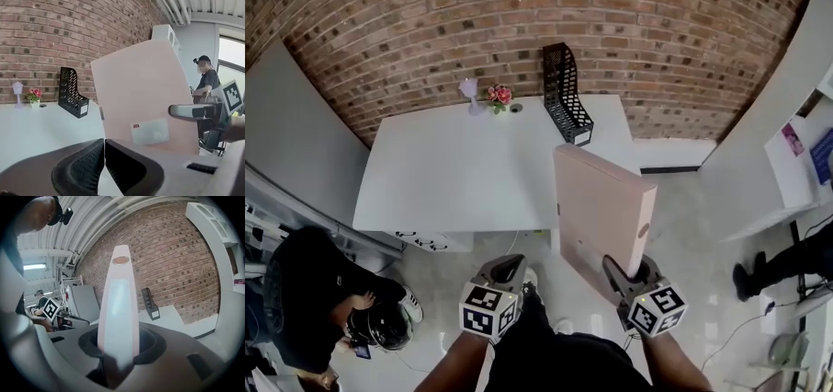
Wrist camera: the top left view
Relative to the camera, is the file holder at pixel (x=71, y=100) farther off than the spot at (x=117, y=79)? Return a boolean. True
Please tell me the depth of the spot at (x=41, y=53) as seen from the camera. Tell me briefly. The depth is 46.0 cm.
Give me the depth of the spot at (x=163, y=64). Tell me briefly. The camera is 22.1 cm from the spot at (x=163, y=64).
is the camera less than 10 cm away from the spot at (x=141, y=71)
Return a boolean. False
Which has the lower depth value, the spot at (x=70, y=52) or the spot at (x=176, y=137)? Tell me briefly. Going with the spot at (x=176, y=137).
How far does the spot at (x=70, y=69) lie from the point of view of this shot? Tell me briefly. It's 59.4 cm away.
